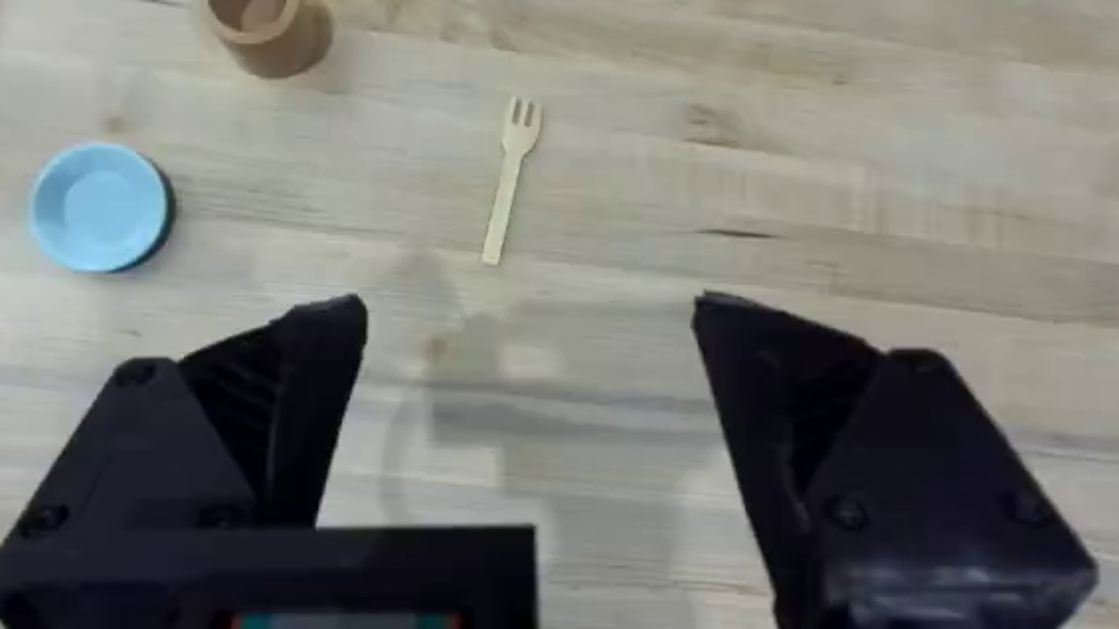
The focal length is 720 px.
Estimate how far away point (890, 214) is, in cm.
49.5
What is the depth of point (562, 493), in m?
0.457
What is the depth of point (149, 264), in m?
0.447
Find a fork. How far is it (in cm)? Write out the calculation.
Location: (522, 125)
Edges: (495, 263), (527, 100)
Span in pixels = √((527 − 495)² + (263 − 100)²) = 166 px
Actual span ≈ 11.0 cm
Distance from the camera = focal length × actual span ÷ span in pixels = 720 × 11.0 ÷ 166 = 47.7 cm
